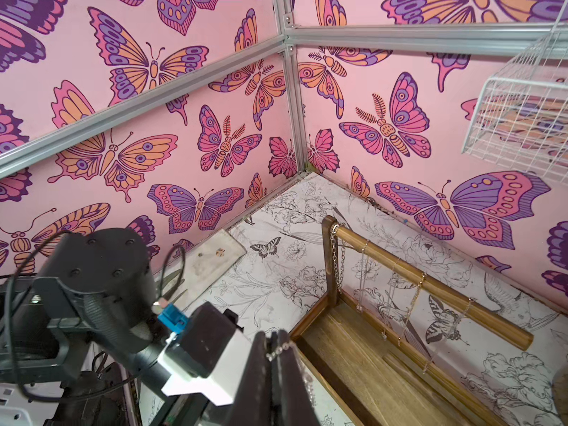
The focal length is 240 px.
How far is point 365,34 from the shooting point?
472mm

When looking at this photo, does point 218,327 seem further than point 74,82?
No

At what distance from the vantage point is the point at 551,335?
0.44 metres

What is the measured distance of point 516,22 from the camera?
0.34 metres

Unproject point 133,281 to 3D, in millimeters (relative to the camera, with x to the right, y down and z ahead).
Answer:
(-108, 46, 167)

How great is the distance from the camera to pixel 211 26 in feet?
1.75

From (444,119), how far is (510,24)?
0.515ft

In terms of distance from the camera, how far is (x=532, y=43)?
0.32 metres

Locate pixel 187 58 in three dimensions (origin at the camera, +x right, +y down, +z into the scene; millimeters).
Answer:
(-223, -332, 533)

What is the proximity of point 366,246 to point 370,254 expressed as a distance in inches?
0.41

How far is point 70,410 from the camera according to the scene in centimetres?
35.5

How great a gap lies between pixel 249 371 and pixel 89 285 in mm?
142

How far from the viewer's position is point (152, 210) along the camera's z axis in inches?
25.03

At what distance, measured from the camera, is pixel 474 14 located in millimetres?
370

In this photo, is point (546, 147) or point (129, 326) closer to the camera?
point (129, 326)

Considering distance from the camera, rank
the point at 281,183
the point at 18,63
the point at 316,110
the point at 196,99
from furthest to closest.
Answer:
the point at 281,183
the point at 316,110
the point at 196,99
the point at 18,63

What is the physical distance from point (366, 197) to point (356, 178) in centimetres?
6.3
